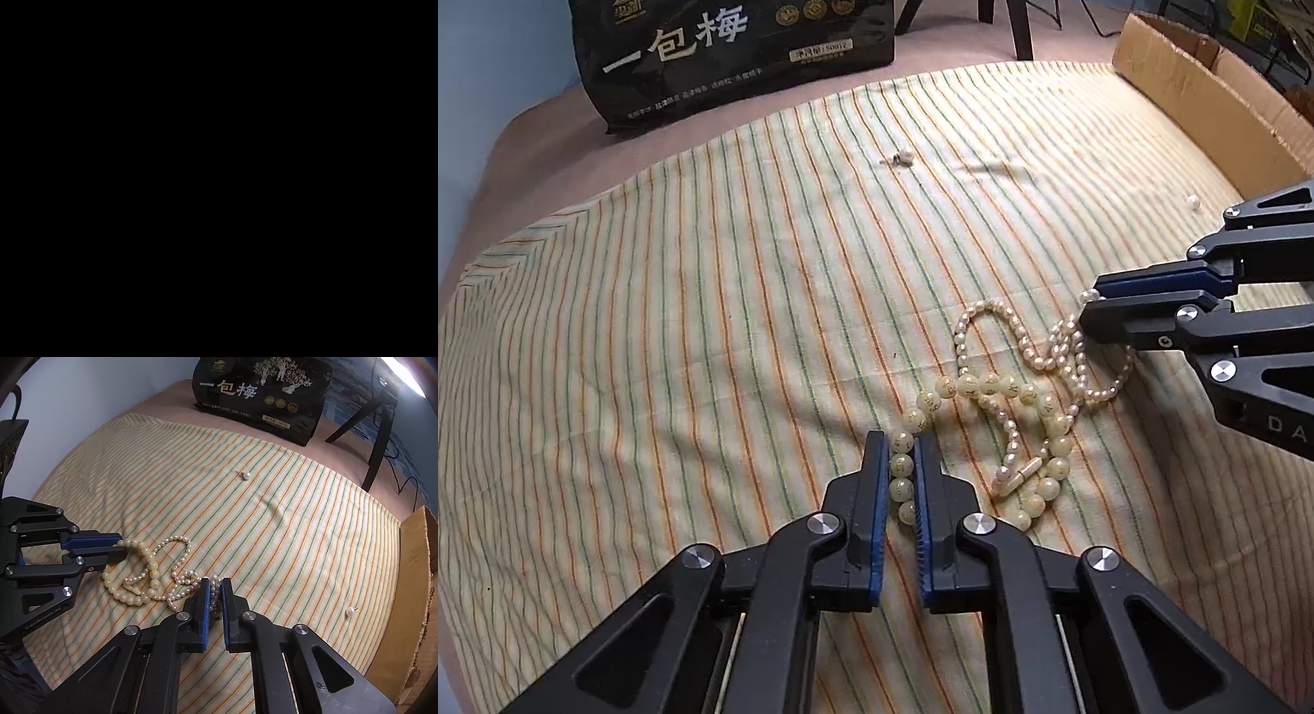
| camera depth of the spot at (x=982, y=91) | 21.8 cm |
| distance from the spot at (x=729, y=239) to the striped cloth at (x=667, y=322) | 4.7 cm |
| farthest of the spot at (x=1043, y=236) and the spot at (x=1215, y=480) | The spot at (x=1043, y=236) |
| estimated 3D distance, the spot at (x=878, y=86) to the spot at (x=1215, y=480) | 28.3 cm |
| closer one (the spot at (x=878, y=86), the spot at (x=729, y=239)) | The spot at (x=729, y=239) |
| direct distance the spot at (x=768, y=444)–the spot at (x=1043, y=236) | 14.3 cm |
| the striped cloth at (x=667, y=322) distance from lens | 15.2 cm |
